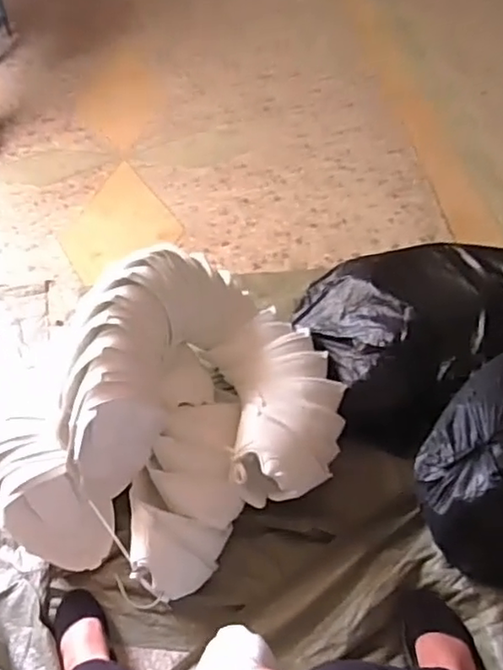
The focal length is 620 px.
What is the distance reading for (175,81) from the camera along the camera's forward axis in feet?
7.57

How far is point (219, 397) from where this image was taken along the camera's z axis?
3.764 feet

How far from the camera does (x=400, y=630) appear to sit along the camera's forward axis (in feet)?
3.11

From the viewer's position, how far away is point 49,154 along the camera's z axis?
1.98m

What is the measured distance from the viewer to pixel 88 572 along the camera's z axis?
989 millimetres

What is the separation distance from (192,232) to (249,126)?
52.1 cm

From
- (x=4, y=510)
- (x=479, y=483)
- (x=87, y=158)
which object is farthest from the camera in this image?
(x=87, y=158)

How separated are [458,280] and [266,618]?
2.297ft

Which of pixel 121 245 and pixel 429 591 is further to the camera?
pixel 121 245

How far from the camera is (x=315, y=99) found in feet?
7.00

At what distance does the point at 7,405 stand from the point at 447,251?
933 mm

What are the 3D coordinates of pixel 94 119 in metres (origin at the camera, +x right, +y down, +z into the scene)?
(-0.536, -0.697, 2.175)

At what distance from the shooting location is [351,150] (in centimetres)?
193.6

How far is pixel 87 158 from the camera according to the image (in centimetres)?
196.2

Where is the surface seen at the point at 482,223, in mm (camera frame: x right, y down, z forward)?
(567, -261, 1765)

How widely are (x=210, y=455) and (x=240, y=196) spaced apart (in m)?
0.94

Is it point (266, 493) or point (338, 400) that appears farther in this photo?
point (338, 400)

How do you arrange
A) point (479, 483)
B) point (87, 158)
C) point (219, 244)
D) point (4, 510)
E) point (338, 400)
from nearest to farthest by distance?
point (479, 483) → point (4, 510) → point (338, 400) → point (219, 244) → point (87, 158)

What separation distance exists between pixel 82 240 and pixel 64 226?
0.239 feet

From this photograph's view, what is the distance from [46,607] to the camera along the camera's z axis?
3.046 ft

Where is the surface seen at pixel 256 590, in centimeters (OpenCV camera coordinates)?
(0.8, 41.3, 96.3)

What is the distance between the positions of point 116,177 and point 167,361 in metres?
0.95
